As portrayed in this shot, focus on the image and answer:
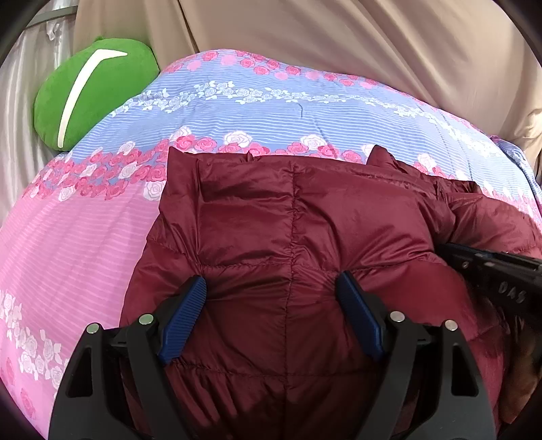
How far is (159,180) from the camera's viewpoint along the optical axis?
220 mm

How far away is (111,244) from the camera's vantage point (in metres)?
0.160

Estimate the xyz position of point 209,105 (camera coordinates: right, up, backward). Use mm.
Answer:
(-112, 212, -331)

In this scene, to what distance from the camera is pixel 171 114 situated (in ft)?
1.069

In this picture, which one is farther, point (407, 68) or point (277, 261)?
point (407, 68)

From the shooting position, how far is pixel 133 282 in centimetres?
11.4

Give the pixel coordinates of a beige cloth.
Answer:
[356,44]

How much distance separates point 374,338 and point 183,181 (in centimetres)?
16.0

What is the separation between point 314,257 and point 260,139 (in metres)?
0.207

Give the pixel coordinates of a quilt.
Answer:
[85, 237]

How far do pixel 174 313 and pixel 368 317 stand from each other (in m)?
0.084

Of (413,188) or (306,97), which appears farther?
(306,97)

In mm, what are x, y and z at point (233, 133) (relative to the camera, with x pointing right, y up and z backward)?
(-55, 127, -284)

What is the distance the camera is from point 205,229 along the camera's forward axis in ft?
0.460

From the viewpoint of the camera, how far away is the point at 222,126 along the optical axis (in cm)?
29.2

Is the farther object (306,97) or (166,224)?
(306,97)

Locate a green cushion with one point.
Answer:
(91, 88)

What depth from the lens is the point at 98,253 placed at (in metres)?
0.152

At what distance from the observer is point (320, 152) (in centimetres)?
27.3

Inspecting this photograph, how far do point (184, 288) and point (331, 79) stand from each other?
511mm
